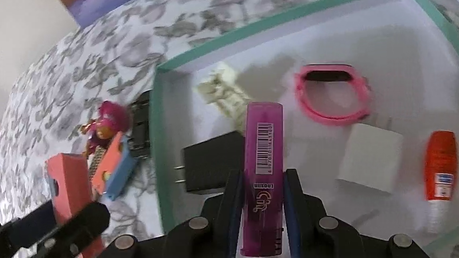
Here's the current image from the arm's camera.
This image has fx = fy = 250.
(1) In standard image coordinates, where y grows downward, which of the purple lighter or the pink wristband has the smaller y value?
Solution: the pink wristband
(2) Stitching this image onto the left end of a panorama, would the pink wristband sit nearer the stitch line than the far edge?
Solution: yes
